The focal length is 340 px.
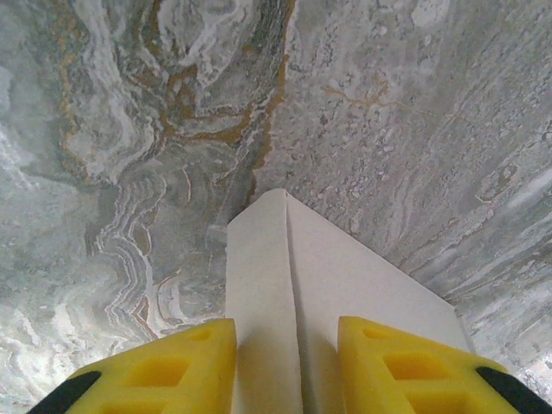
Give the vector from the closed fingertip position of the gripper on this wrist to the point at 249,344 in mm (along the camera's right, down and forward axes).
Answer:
(-10, 2, -1)

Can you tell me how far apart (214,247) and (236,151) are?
0.155 feet

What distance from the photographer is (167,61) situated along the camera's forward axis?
0.081m

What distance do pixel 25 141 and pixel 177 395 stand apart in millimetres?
75

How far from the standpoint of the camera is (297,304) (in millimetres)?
95

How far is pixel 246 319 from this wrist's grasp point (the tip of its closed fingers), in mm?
13

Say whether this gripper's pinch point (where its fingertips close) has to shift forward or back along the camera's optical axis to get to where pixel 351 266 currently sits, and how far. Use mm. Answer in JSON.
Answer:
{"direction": "forward", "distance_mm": 46}

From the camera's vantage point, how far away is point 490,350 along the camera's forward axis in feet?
1.242

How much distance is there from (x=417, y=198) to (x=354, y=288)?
0.047 m

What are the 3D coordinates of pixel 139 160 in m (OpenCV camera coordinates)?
(-0.041, -0.014, 0.099)

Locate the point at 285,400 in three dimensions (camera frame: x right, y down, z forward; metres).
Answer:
(0.001, 0.044, 0.077)

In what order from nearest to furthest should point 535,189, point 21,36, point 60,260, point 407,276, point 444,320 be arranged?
point 21,36 < point 60,260 < point 535,189 < point 407,276 < point 444,320

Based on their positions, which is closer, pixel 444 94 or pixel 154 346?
pixel 154 346

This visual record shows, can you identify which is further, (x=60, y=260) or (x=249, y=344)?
(x=60, y=260)

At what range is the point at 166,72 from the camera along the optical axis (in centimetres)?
8.3

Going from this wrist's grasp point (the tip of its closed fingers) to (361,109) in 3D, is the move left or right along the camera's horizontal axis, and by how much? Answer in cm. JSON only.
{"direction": "right", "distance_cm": 2.4}

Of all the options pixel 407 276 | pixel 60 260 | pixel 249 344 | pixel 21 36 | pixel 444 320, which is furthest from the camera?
pixel 444 320

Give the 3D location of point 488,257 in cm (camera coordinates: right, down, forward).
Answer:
(12.4, 3.0, 20.0)

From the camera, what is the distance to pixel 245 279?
108 millimetres

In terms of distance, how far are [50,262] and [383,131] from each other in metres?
0.125

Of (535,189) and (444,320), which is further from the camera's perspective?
(444,320)

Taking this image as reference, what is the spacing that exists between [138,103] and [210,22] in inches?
1.08

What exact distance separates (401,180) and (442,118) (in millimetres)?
28

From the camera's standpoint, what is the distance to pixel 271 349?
0.283ft

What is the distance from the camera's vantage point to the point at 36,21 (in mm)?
69

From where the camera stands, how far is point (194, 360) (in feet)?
0.222

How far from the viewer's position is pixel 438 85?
0.104 m
